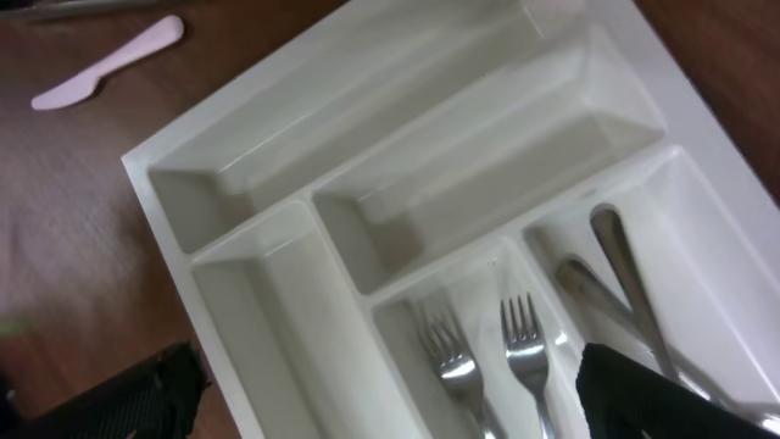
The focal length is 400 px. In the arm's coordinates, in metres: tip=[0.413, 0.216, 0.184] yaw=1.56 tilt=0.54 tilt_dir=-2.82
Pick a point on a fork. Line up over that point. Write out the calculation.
Fork: pixel (524, 346)
Where the gripper would land: (438, 288)
Offset right in the image ~ 0.057 m
Offset up in the image ~ -0.038 m
Image right, in the arm's axes = (cos(yaw), sin(yaw)) = (cos(1.56), sin(1.56)) = (0.011, 1.000)
Image up, in the arm's axes = (-sin(yaw), cos(yaw)) = (-1.000, 0.011)
Move = offset right * image right + offset up * image up = 0.057 * (0.011, 1.000) + (-0.038) * (-1.000, 0.011) = (0.039, 0.057) m
New position = tip + move = (0.413, 0.216) + (0.039, 0.057) = (0.452, 0.273) m
Length of the move = sqrt(0.039**2 + 0.057**2) = 0.069 m
Lined up already (within 0.02 m)? 0.069 >= 0.02, so no
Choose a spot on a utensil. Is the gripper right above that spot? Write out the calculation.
Utensil: pixel (163, 34)
Where the gripper would land: (438, 288)
Offset right in the image ~ -0.236 m
Offset up in the image ~ 0.211 m
Image right, in the arm's axes = (cos(yaw), sin(yaw)) = (cos(1.56), sin(1.56)) = (0.011, 1.000)
Image up, in the arm's axes = (-sin(yaw), cos(yaw)) = (-1.000, 0.011)
Move = offset right * image right + offset up * image up = -0.236 * (0.011, 1.000) + 0.211 * (-1.000, 0.011) = (-0.214, -0.234) m
New position = tip + move = (0.413, 0.216) + (-0.214, -0.234) = (0.199, -0.018) m
Length of the move = sqrt((-0.214)**2 + (-0.234)**2) = 0.317 m
Lined up (within 0.02 m)? 0.317 >= 0.02, so no
